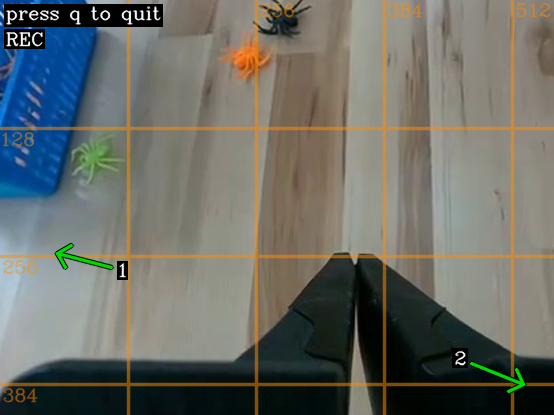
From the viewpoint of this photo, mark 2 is 3.5 cm away.
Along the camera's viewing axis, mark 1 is 25.5 cm out.
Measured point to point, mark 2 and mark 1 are 26.2 cm apart.
